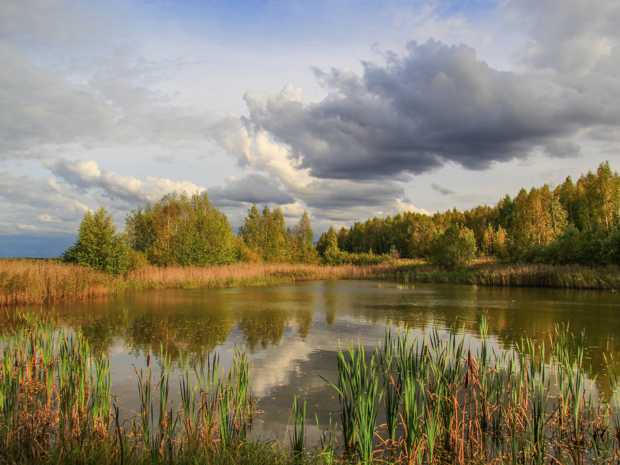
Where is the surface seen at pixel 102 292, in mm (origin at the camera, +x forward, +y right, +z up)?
(19550, -10389, -3034)

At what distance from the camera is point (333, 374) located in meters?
6.51

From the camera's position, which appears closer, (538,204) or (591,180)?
(538,204)

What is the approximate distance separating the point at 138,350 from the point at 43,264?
12.4 m

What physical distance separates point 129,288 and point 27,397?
66.2 feet

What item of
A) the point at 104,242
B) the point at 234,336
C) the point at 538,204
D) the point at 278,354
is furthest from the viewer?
the point at 538,204

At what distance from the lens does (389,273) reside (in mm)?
38961

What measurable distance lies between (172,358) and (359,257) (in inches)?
1538

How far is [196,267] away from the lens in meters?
28.6

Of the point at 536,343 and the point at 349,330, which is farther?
the point at 349,330

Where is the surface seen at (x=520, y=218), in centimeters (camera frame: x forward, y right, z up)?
(4823, 2672, 175)

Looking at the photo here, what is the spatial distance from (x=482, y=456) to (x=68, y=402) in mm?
3815

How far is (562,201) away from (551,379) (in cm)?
6405

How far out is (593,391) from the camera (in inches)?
214

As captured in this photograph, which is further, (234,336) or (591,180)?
(591,180)

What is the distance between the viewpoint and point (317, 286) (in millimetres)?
28680

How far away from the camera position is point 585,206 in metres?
48.1

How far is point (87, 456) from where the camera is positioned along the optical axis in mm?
3244

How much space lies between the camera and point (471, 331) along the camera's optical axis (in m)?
9.97

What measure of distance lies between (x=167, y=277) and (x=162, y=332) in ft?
51.4

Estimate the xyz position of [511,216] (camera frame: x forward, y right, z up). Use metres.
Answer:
(60.96, 32.24, 2.47)

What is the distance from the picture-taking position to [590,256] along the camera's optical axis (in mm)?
26221

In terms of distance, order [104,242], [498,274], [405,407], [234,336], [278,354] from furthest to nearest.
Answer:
[498,274]
[104,242]
[234,336]
[278,354]
[405,407]
